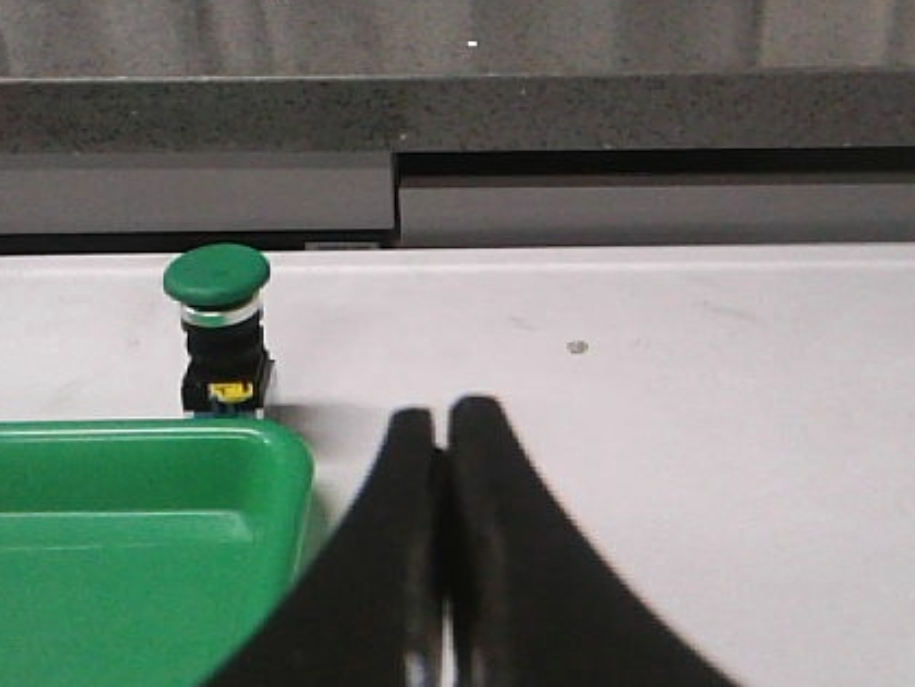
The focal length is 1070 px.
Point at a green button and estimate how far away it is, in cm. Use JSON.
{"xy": [212, 275], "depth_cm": 38.7}
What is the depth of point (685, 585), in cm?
35.2
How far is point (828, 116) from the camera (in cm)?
51.7
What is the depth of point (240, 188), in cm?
55.7
